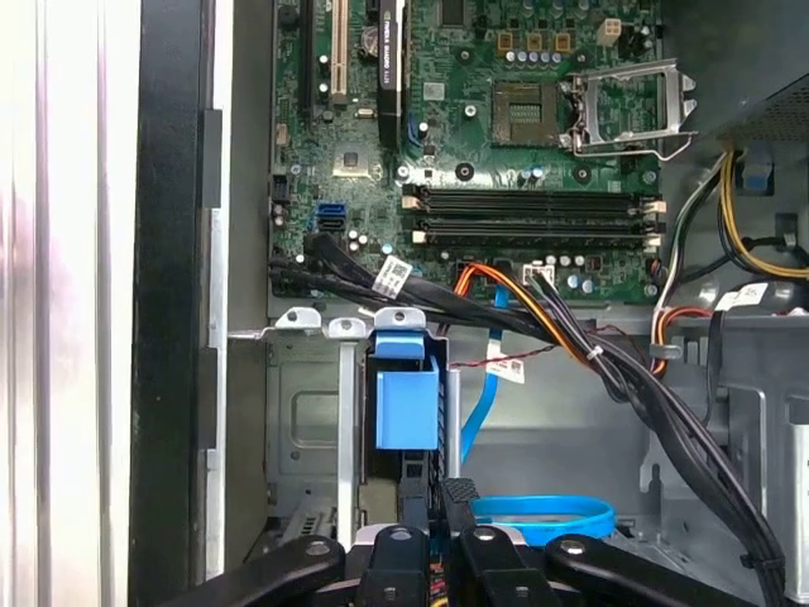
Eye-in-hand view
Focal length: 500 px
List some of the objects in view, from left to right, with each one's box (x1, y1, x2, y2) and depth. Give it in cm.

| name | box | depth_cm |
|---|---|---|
| green motherboard | [271, 0, 660, 304] | 31.3 |
| blue plastic latch | [374, 331, 425, 360] | 16.5 |
| blue plastic latch | [375, 355, 440, 450] | 16.9 |
| blue cable coil | [461, 286, 509, 463] | 25.9 |
| blue plastic latch | [471, 496, 616, 546] | 19.5 |
| yellow cable | [471, 263, 590, 368] | 26.5 |
| metal CPU socket bracket | [569, 59, 696, 162] | 31.1 |
| yellow cable | [721, 153, 809, 278] | 29.9 |

